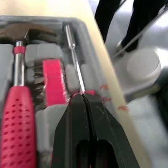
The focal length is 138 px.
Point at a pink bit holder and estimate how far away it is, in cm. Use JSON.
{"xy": [53, 82], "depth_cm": 11.2}
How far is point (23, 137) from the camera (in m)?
0.089
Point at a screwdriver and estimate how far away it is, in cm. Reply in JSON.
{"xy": [75, 59], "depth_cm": 12.9}
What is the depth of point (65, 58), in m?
0.131
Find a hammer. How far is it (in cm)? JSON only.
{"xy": [17, 116], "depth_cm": 9.5}
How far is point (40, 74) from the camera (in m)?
0.120
